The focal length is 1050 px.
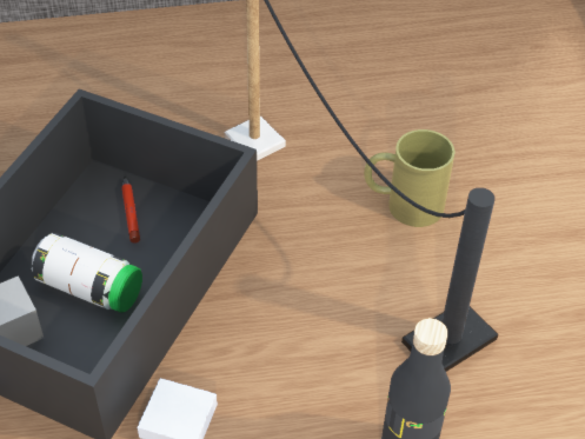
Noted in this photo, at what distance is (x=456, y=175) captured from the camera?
143.3 centimetres

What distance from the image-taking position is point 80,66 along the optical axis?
1.572 m

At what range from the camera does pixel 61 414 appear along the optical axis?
115.3 cm

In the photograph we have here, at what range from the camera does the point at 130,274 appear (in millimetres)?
1235

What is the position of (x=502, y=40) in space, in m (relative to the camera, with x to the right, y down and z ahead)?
(0.321, -0.275, 1.623)

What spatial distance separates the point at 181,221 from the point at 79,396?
13.28 inches

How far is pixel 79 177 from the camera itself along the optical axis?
141.8cm

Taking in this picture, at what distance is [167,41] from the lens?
5.291 ft

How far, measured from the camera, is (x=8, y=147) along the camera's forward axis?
4.781 feet

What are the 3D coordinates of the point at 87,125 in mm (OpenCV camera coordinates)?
(-274, -126, 1391)

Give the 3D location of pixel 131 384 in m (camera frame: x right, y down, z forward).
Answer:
(-0.180, 0.184, 1.162)

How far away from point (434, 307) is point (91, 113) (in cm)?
51.0

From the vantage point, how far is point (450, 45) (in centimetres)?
161.4

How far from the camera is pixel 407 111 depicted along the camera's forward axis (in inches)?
59.70

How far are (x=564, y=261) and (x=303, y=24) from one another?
0.574 metres
